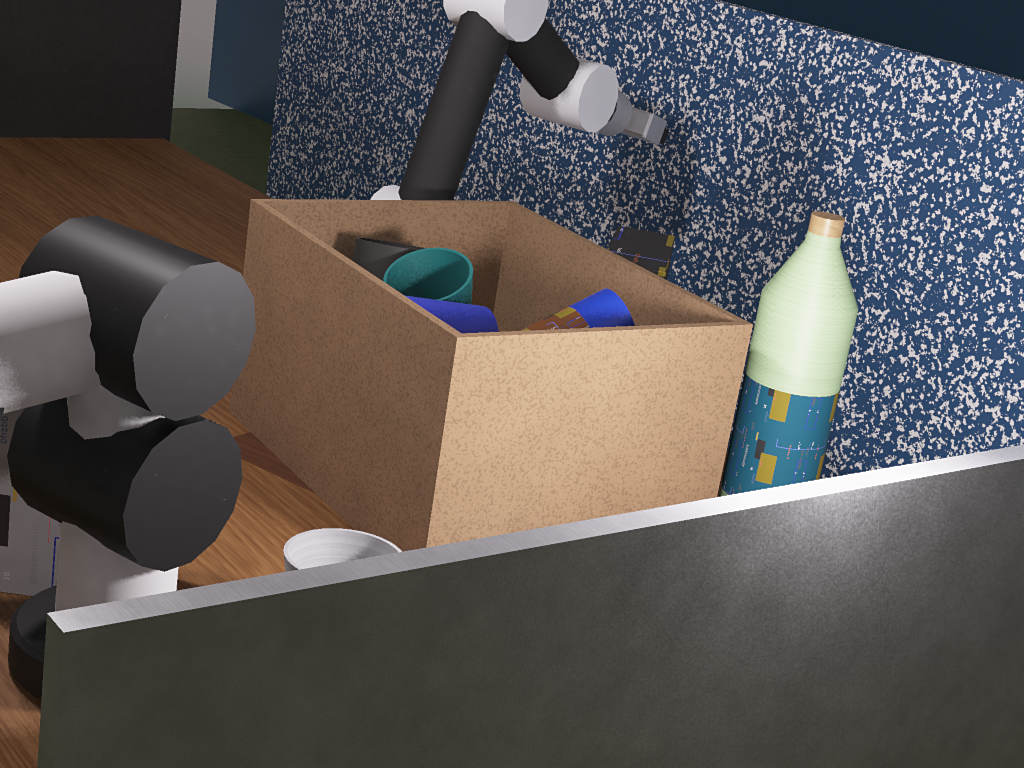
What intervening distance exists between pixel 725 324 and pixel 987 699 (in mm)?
376

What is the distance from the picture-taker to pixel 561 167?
228.4cm

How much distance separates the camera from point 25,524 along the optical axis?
3.984 ft

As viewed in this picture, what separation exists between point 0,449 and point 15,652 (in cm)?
16.2

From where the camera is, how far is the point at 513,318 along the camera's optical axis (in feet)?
5.688

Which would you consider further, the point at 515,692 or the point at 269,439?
the point at 269,439

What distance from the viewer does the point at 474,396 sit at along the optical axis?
1295 millimetres

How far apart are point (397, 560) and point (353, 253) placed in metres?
0.765

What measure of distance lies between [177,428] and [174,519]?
0.066m

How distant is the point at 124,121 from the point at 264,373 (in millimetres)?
1292

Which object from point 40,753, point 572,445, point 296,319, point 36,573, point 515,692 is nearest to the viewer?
point 40,753

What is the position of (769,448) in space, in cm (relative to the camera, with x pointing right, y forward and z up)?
(23.4, 149.3, -5.9)

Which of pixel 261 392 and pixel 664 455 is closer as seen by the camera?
pixel 664 455

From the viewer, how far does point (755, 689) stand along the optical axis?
1.101 metres

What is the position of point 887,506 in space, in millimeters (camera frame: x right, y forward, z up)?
(256, 1117, -83)

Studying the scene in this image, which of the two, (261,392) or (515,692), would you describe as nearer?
(515,692)

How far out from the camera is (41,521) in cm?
121.3

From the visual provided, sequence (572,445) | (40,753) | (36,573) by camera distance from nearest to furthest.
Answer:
(40,753), (36,573), (572,445)

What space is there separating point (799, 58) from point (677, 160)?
0.237m

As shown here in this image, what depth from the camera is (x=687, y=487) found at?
1.458 metres

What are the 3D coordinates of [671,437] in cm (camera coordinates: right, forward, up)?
(13.9, 142.5, -4.6)

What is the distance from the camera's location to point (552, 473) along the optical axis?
4.487 feet

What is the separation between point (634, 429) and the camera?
1.399 metres
